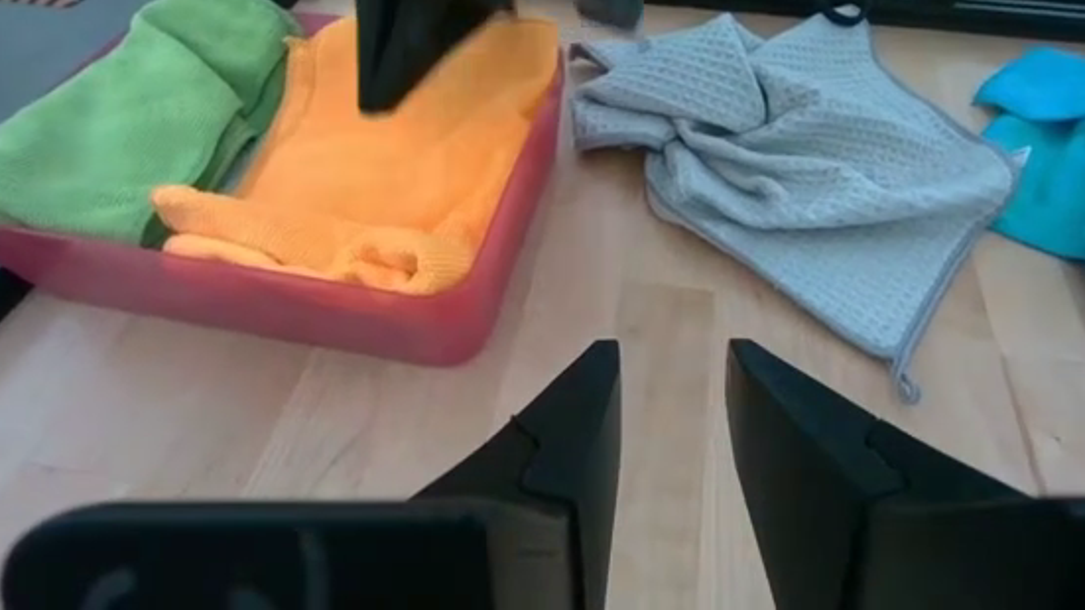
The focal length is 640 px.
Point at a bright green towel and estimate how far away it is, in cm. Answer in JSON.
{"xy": [146, 124], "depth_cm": 31.2}
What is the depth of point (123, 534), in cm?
3.5
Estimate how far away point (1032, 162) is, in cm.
38.3
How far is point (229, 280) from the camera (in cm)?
26.7
